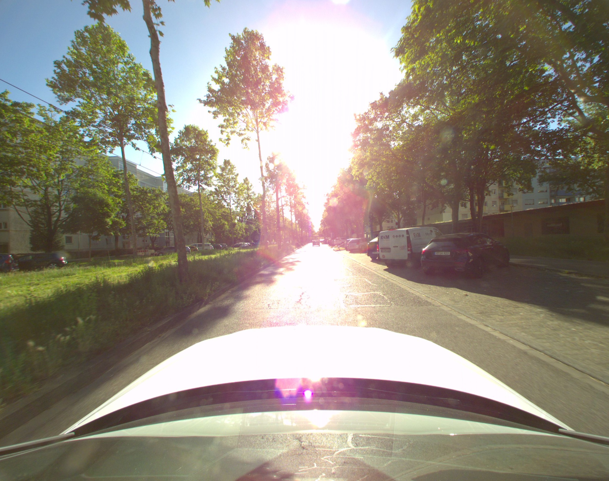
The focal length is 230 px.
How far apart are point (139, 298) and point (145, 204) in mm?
34733

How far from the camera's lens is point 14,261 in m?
17.3

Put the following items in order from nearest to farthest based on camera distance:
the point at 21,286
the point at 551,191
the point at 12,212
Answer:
the point at 21,286
the point at 12,212
the point at 551,191

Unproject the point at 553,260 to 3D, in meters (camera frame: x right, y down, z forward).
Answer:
(9.66, 0.83, 8.98)

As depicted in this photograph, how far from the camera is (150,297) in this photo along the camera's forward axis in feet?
16.5

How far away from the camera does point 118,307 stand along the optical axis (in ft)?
15.1

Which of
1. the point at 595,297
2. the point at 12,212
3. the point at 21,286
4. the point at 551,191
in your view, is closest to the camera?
the point at 595,297

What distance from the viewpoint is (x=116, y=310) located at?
4468 mm

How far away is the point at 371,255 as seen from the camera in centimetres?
1490

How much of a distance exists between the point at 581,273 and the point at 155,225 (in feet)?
130

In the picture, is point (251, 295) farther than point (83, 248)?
No

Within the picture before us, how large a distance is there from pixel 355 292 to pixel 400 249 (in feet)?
16.4

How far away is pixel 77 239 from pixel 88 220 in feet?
83.0

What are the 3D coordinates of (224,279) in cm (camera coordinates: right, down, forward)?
(-280, 131, 758)

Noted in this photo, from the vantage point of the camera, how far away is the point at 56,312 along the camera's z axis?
13.1 feet

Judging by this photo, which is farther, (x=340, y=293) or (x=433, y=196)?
(x=433, y=196)

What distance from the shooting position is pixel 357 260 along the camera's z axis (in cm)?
1544

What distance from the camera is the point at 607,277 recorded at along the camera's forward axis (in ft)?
19.8

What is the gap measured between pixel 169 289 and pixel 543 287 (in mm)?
9255

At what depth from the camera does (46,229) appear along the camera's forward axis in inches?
1220

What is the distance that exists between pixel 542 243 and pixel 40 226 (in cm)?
4778

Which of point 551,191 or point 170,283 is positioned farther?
point 551,191

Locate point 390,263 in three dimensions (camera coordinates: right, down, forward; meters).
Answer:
(4.11, 1.22, 11.49)
